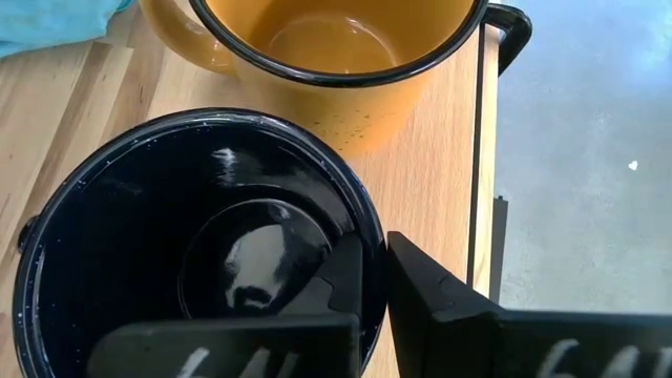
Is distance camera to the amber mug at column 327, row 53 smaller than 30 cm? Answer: yes
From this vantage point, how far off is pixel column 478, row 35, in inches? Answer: 15.5 in, roughly.
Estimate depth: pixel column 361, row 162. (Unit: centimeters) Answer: It's 35.3 cm away.
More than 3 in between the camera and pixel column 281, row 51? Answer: yes
